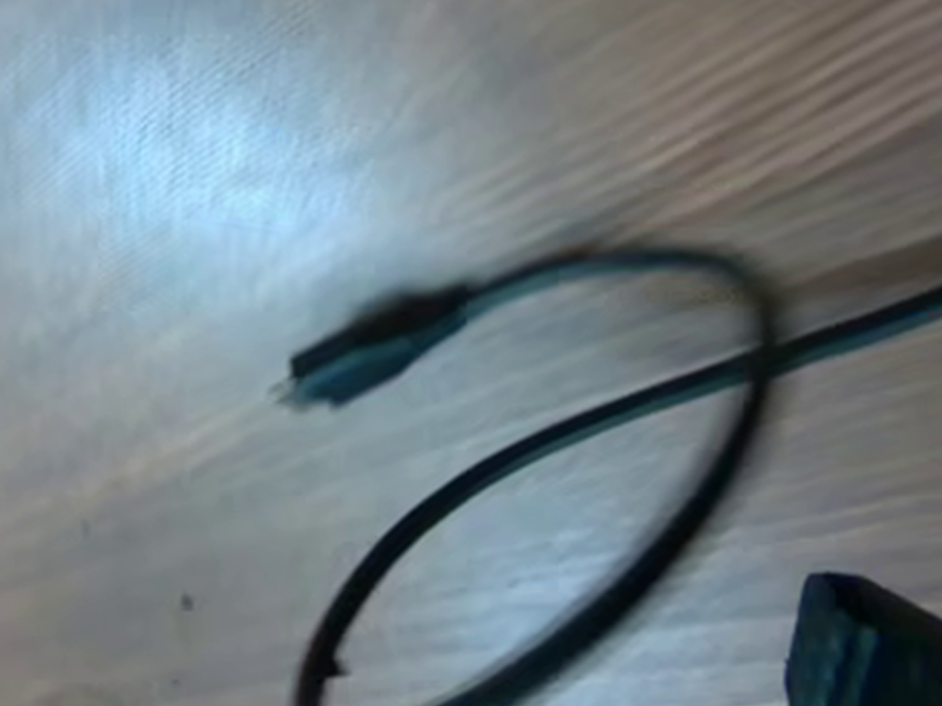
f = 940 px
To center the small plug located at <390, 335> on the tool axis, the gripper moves 0.6 centimeters to the right and 4.2 centimeters down.
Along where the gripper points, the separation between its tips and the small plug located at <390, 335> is 13.8 centimeters.
